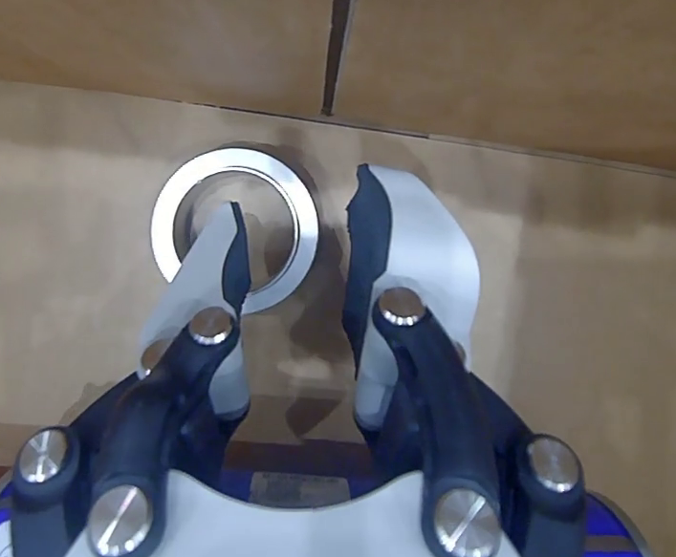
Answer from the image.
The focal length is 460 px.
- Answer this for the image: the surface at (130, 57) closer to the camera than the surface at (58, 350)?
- yes
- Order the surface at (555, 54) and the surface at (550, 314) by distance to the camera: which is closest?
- The surface at (555, 54) is nearer the lens.
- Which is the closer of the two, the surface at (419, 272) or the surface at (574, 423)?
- Closer: the surface at (419, 272)
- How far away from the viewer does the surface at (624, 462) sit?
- Approximately 16.2 cm.
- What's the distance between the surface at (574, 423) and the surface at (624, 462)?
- Roughly 2.4 cm in a straight line.
